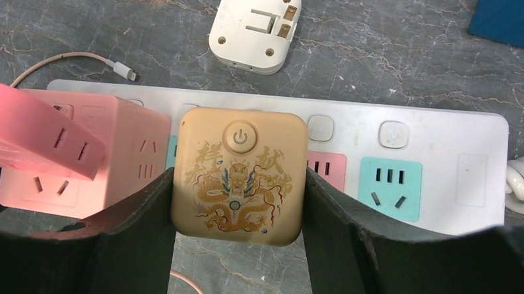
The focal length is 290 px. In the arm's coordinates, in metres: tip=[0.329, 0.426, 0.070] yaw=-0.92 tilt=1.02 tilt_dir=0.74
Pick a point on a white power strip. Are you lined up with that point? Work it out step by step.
White power strip: at (447, 144)
Going straight down, the gripper lands at: (239, 172)
Error right in the image ≈ 0.120 m
Error up in the image ≈ 0.017 m
Image right, in the arm's axes = (cos(yaw), sin(yaw)) = (cos(-0.92), sin(-0.92)) = (0.606, -0.796)
Image up, in the arm's axes = (-sin(yaw), cos(yaw)) = (0.796, 0.606)
Move = error right × image right + error up × image up = 0.120 × (0.606, -0.796) + 0.017 × (0.796, 0.606) = (0.086, -0.085) m
Target = tip + move = (0.329, 0.426) + (0.086, -0.085) = (0.415, 0.341) m
Distance to move = √(0.086² + (-0.085)²) = 0.121 m
Lined up (within 0.02 m)? 0.121 ≥ 0.02, so no
